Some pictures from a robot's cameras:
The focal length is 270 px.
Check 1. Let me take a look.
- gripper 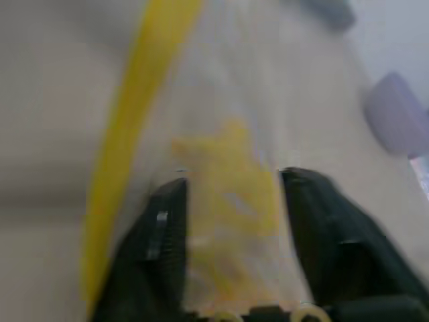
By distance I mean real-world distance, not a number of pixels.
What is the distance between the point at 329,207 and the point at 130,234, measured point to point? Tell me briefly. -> Roughly 51 millimetres.
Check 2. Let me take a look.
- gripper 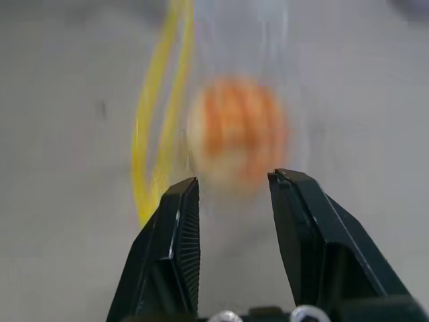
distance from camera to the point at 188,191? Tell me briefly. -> The camera is 81 millimetres from the point at 188,191.
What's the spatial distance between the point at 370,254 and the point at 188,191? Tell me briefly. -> It comes to 50 millimetres.
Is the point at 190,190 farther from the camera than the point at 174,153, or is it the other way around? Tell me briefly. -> That would be the point at 174,153.
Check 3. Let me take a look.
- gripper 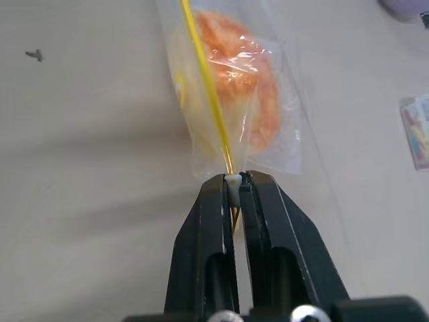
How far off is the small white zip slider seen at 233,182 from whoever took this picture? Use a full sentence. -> The small white zip slider seen at 233,182 sits about 91 millimetres away.
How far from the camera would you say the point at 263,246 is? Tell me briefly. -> I'd say 65 millimetres.
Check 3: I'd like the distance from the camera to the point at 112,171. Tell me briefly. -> Its depth is about 152 millimetres.
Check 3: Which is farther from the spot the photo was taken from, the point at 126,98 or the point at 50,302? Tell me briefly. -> The point at 126,98, I'd say.
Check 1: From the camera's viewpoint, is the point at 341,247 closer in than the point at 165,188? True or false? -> True
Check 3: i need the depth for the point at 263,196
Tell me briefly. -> It's roughly 75 millimetres from the lens.
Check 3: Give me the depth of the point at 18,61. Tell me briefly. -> Maybe 142 millimetres.
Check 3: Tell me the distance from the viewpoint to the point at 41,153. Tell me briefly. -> Around 136 millimetres.
